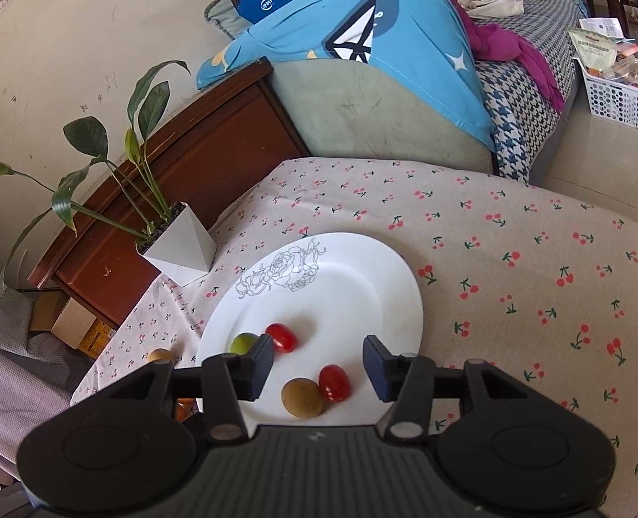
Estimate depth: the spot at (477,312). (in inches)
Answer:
7.2
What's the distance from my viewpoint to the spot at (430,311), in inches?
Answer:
7.9
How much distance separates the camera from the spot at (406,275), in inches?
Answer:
8.4
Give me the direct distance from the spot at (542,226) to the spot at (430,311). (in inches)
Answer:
4.6
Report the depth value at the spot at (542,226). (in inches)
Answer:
7.6
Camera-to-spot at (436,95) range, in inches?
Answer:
10.5
